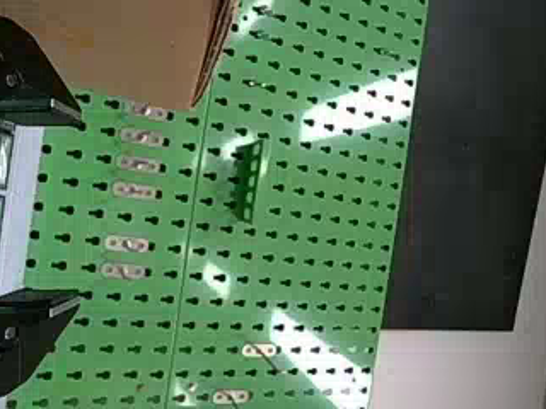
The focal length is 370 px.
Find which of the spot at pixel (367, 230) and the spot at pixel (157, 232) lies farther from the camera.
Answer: The spot at pixel (367, 230).
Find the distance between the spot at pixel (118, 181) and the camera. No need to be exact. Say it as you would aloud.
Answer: Sixty-five centimetres.
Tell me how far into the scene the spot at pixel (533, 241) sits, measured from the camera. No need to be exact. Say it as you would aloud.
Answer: One hundred thirty-nine centimetres.
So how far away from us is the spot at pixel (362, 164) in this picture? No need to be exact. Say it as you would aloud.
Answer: Eighty-six centimetres.
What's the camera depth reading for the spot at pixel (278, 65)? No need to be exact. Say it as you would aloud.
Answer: Seventy-eight centimetres.
